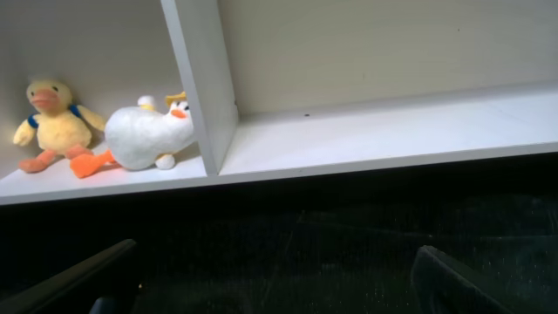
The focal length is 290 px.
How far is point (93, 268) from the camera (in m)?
0.075
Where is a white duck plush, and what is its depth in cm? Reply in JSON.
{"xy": [148, 135], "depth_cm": 32.8}
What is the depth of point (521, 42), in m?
0.416
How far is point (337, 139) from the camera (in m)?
0.358
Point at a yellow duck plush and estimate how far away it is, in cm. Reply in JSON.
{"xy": [58, 126], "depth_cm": 39.6}
